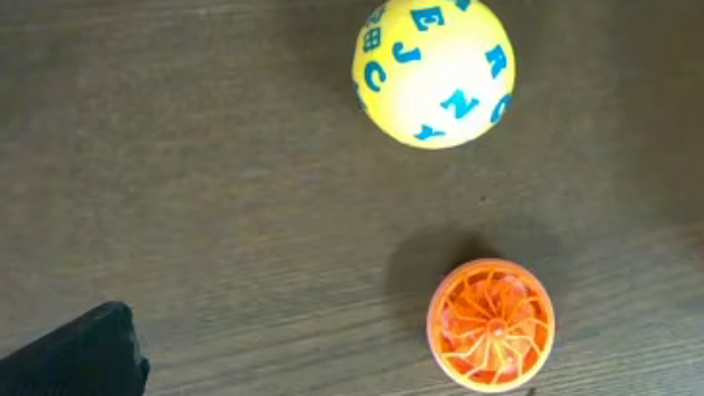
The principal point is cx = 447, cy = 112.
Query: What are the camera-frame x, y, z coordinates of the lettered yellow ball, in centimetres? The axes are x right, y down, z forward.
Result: (-0.5, -2.2, 23.2)
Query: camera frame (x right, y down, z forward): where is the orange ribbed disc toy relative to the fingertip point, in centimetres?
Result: (1.8, 4.7, 15.5)
